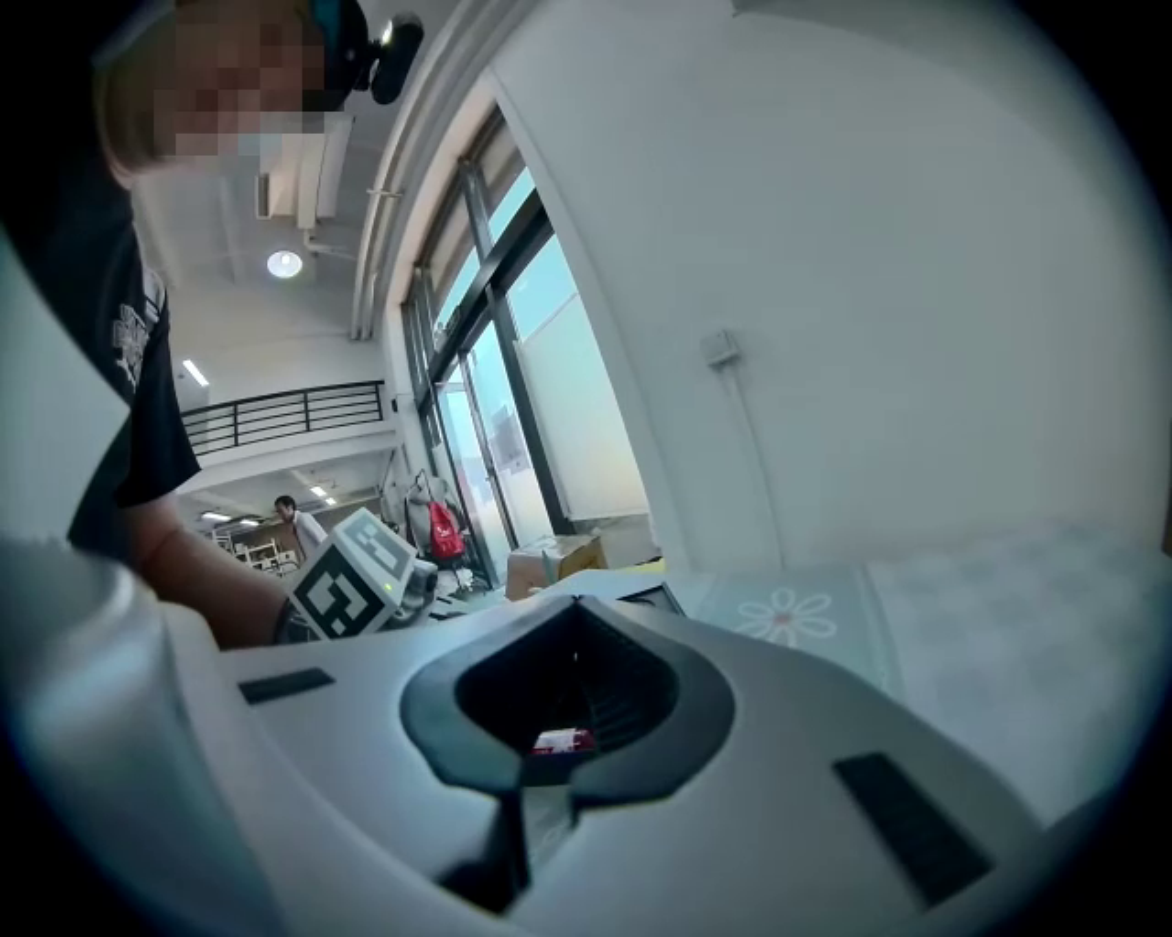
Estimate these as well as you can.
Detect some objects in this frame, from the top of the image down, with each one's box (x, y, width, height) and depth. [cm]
- red bag: [429, 501, 36, 59], 248.6 cm
- cardboard box: [505, 534, 101, 66], 122.2 cm

